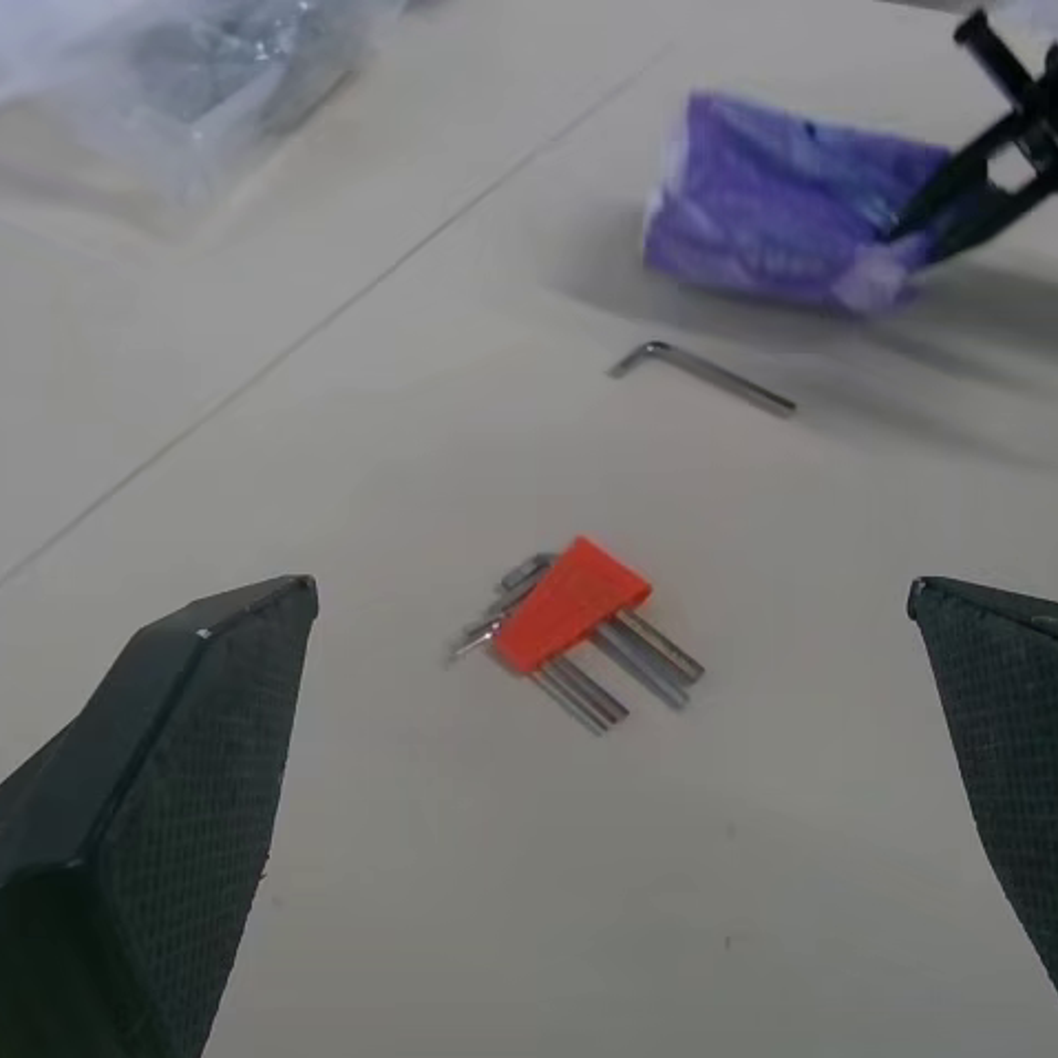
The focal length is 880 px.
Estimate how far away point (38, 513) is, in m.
0.310
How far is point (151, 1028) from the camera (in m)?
0.063
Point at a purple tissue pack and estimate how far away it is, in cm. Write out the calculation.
Position in the image: (774, 199)
Edges: (665, 179), (929, 242)
Apparent span = √((929 - 665)² + (242 - 179)²) = 271 px
True span ≈ 10.7 cm
Depth = focal length × true span / apparent span = 880 × 10.7 / 271 = 34.7 cm
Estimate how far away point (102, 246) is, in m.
0.425
